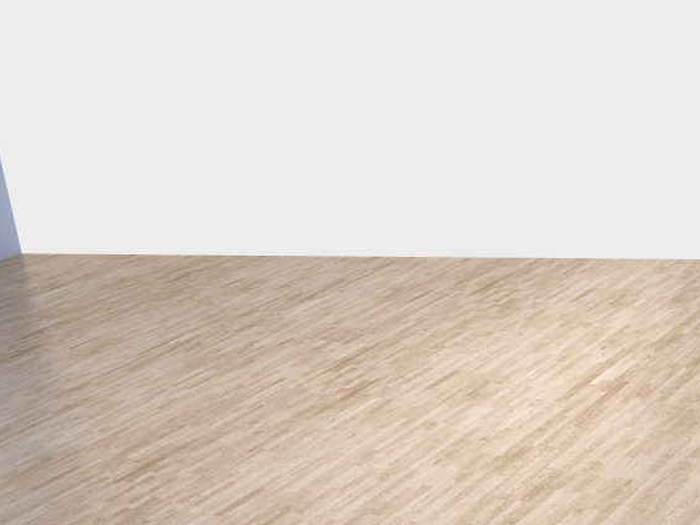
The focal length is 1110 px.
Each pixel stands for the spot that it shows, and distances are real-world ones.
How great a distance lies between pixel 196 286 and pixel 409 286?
1.43 m

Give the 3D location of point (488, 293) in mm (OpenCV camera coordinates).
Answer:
(628, 143, 5155)

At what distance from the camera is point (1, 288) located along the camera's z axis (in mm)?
7256

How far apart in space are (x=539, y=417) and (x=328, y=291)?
224 cm

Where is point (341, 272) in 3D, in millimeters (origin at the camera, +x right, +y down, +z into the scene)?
(-51, 55, 6070)

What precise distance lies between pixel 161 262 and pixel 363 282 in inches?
77.5

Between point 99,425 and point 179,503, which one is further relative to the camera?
point 99,425

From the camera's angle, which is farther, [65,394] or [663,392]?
[65,394]

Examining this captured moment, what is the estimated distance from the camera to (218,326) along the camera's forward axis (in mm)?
5359

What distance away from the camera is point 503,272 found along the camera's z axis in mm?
5497

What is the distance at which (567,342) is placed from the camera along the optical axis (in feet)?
14.1

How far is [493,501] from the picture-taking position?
305 centimetres

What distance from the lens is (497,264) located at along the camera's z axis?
18.6ft

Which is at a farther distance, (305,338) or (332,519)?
(305,338)

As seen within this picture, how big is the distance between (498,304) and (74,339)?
2.15 m

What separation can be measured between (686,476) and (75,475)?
1.94 meters

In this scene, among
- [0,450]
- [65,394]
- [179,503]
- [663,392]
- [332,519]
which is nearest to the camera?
[332,519]

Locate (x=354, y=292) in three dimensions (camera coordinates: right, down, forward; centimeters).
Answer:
(2, 15, 558)

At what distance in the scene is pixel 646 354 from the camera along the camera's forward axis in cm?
402

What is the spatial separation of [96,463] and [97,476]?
0.14 metres

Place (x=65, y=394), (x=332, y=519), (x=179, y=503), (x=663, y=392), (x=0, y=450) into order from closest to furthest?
(x=332, y=519)
(x=179, y=503)
(x=663, y=392)
(x=0, y=450)
(x=65, y=394)

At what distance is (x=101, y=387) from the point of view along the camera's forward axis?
4.66m

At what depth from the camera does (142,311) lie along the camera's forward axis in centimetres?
594
